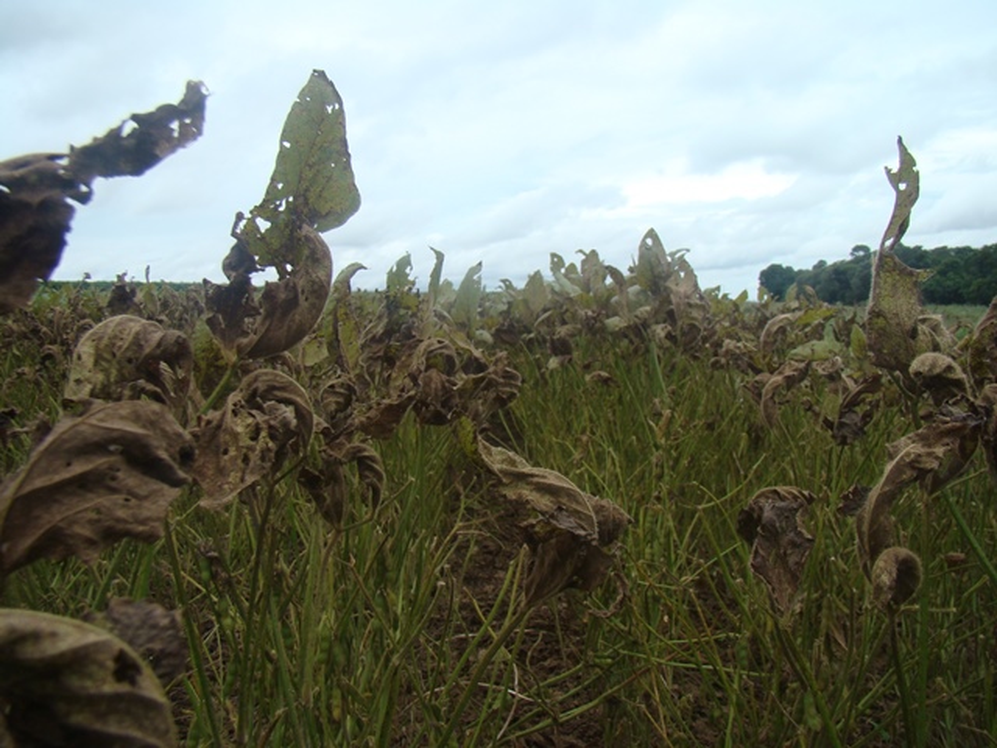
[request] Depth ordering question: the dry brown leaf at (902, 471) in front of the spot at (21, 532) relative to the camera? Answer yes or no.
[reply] No.
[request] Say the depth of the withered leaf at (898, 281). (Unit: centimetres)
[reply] 70.2 centimetres.
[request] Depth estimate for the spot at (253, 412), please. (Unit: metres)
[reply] 0.577 metres.
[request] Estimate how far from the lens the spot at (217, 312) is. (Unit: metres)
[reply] 0.636 metres.
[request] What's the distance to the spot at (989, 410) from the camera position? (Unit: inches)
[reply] 24.1 inches.
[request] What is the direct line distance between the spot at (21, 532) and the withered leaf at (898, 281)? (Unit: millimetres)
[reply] 468 millimetres.
